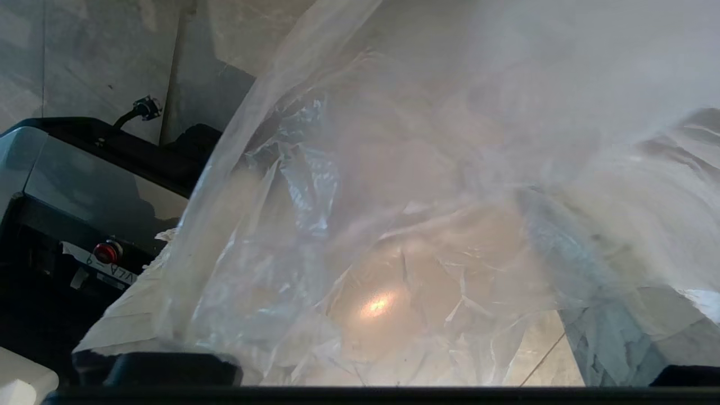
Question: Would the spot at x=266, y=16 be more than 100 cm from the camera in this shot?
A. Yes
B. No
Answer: B. No

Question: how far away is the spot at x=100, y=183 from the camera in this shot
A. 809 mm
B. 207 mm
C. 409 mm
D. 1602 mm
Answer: C. 409 mm

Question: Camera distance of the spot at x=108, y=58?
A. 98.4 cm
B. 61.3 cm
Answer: B. 61.3 cm

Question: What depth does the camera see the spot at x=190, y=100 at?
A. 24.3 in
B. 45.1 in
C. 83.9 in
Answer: A. 24.3 in

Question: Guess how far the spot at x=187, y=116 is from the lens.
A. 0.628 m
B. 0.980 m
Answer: A. 0.628 m

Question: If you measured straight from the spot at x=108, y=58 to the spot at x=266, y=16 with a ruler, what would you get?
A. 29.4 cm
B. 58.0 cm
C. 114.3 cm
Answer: A. 29.4 cm

